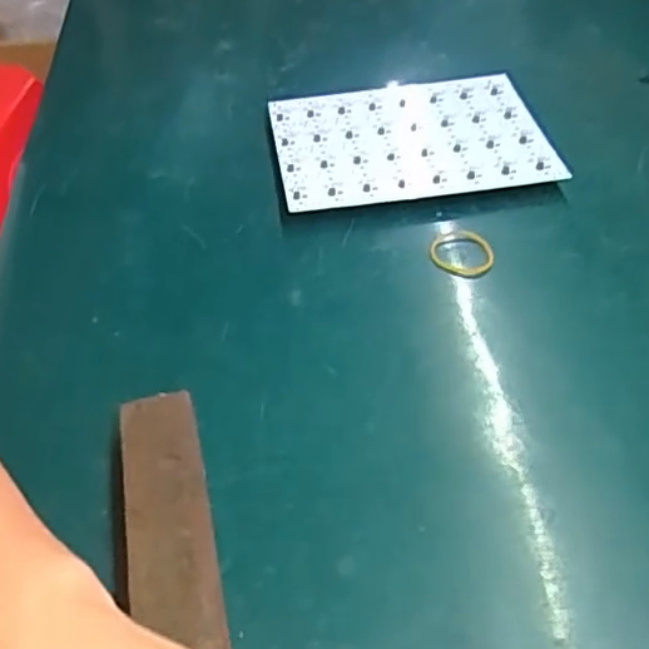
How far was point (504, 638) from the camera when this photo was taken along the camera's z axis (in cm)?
27.0

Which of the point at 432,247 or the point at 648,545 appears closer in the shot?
the point at 648,545

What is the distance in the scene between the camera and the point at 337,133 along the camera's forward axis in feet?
1.581

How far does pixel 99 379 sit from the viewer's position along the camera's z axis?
0.362 metres

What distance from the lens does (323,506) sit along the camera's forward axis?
30.8 centimetres

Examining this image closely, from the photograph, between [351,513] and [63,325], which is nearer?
[351,513]

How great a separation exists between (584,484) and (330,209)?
0.208m

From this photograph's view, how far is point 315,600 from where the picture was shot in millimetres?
280

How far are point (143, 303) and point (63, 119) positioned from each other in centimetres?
20.1

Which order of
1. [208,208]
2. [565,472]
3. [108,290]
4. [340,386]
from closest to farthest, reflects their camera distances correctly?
[565,472] → [340,386] → [108,290] → [208,208]

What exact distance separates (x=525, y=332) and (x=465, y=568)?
0.130m

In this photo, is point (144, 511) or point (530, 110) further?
point (530, 110)

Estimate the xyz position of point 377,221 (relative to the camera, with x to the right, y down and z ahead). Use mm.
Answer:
(31, -60, 433)

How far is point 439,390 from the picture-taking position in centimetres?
34.9

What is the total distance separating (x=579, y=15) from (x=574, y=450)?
545 mm

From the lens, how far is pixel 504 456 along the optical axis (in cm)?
32.3

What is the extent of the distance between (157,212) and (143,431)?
175 mm

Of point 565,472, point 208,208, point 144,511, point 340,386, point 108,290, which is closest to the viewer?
point 144,511

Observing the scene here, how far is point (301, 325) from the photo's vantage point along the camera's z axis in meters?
0.378

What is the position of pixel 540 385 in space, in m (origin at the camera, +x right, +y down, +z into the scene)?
(0.100, 0.028, 0.347)

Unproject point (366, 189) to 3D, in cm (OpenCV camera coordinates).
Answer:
(2.5, -8.0, 44.0)

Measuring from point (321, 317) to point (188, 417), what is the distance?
0.098 meters

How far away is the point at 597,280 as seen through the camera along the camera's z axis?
39.4 centimetres
